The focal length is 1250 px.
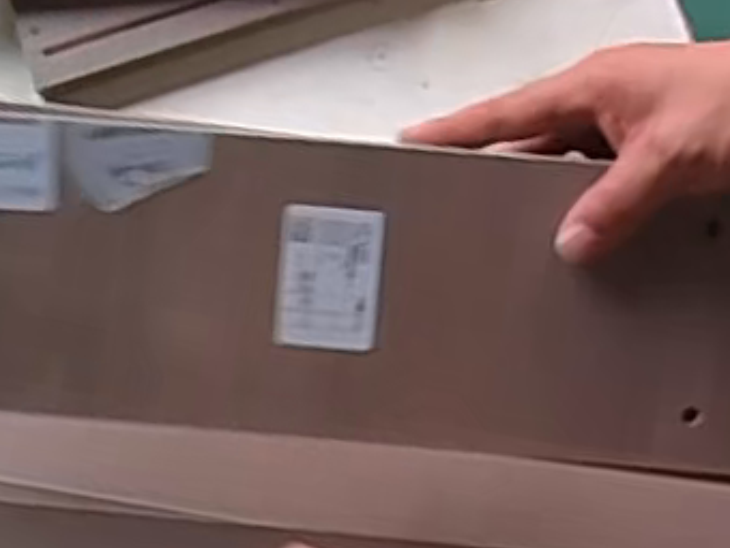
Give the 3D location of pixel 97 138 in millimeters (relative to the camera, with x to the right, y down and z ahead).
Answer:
(-117, -59, 547)

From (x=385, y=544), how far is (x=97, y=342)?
172 millimetres

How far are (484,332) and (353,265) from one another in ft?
0.219

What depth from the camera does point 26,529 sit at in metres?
0.628

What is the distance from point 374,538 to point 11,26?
37.7cm

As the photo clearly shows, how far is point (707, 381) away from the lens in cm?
55.2

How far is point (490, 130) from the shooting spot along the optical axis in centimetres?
55.5

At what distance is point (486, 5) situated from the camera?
768mm

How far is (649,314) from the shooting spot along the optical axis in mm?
552

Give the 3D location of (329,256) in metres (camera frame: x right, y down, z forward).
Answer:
(-0.015, -0.007, 0.549)

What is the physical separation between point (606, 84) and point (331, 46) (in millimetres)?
262

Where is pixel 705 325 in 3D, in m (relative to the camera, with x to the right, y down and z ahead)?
(0.150, 0.023, 0.549)

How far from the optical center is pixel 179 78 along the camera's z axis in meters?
0.750

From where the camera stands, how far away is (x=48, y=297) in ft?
1.837

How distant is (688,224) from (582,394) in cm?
8.8

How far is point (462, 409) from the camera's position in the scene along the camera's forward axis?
0.564 metres

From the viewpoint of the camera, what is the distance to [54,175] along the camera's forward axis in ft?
1.800

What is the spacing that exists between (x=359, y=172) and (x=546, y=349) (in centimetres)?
11.5
